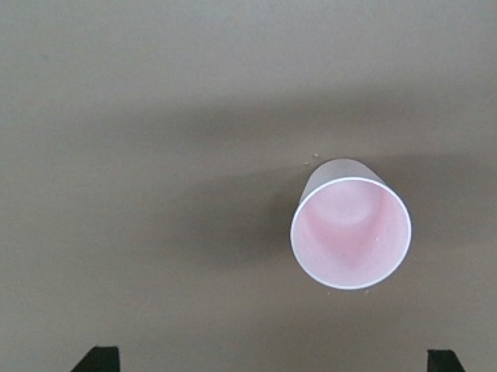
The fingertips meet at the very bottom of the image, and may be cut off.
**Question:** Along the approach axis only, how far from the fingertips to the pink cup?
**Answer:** 24.5 centimetres

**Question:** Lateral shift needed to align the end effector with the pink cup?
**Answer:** 4.4 centimetres to the right

